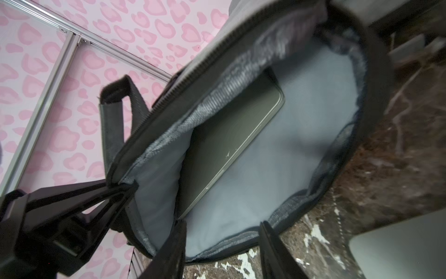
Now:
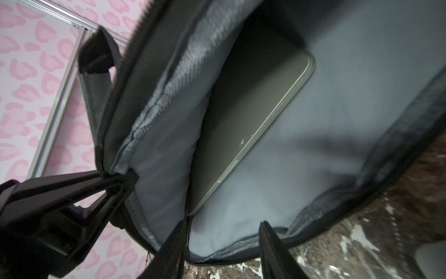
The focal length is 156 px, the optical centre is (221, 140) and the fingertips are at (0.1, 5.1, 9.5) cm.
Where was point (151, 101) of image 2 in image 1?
[165, 134]
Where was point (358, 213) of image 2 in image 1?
[316, 214]
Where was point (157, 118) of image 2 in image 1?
[168, 145]
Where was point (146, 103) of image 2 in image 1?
[161, 134]
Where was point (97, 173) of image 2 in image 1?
[103, 183]
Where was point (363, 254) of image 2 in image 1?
[319, 246]
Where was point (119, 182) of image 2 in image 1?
[123, 190]
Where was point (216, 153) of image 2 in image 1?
[206, 165]
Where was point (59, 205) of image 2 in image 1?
[73, 212]
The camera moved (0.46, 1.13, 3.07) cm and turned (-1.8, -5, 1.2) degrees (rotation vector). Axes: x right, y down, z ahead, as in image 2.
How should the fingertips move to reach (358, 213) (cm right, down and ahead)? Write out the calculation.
Same point in image 1: (316, 214)
Lens distortion: small
Without the rotation = (316, 214) rotated by (1.8, 5, -1.2) degrees = (336, 210)
Parallax in x = 336 - 358 = -22 px
Pixels from centre = 336 - 221 = 115 px
Depth = (focal length * move right - pixels from centre * move ahead) / parallax = (156 * 0.46 - 115 * 3.07) / (-22) = (71.76 - 353.05) / (-22) = -281.29 / (-22) = 12.8 cm
Right of the camera ~ 11.3 cm
Down from the camera ~ 5.6 cm
From the fingertips = (right, down, depth) - fingertips = (11.3, 5.6, 12.8) - (0.1, 5.1, 9.5) = (11.2, 0.5, 3.3) cm
If I closed now, would that point be between the fingertips? no
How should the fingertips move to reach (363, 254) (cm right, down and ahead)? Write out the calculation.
Same point in image 1: (319, 246)
Lens distortion: small
Without the rotation = (319, 246) rotated by (1.8, 5, -1.2) degrees = (339, 243)
Parallax in x = 339 - 363 = -24 px
Pixels from centre = 339 - 221 = 118 px
Depth = (focal length * move right - pixels from centre * move ahead) / parallax = (156 * 0.46 - 118 * 3.07) / (-24) = (71.76 - 362.26) / (-24) = -290.5 / (-24) = 12.1 cm
Right of the camera ~ 11.1 cm
Down from the camera ~ 8.3 cm
From the fingertips = (right, down, depth) - fingertips = (11.1, 8.3, 12.1) - (0.1, 5.1, 9.5) = (11.0, 3.2, 2.6) cm
If I closed now, would that point be between the fingertips? no
